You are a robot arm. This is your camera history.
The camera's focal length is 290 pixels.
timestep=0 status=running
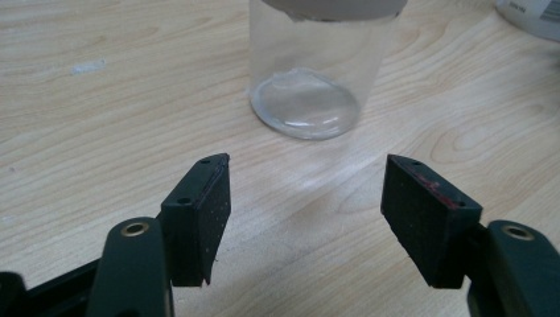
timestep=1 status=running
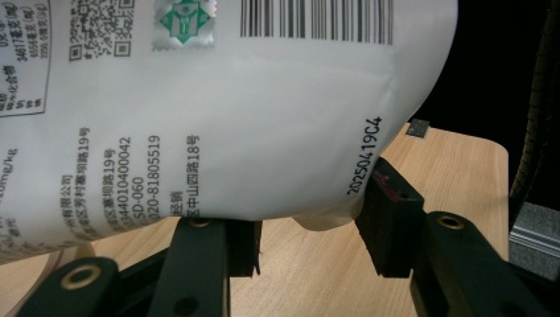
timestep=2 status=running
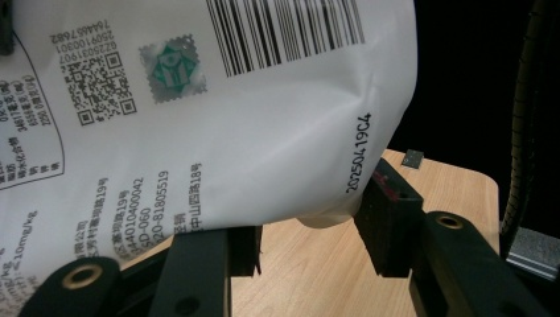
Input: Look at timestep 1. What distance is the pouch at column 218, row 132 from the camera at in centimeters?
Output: About 6.1 centimetres.
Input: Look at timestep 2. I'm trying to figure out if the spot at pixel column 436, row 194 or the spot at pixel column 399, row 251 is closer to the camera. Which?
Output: The spot at pixel column 399, row 251.
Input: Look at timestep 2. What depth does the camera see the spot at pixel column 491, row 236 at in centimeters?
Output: About 25.5 centimetres.
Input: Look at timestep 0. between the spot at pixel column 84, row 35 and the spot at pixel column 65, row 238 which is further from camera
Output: The spot at pixel column 84, row 35.
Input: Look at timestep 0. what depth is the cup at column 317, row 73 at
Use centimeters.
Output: About 14.9 centimetres.
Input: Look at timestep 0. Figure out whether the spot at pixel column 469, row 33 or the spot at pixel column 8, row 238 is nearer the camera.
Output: The spot at pixel column 8, row 238.
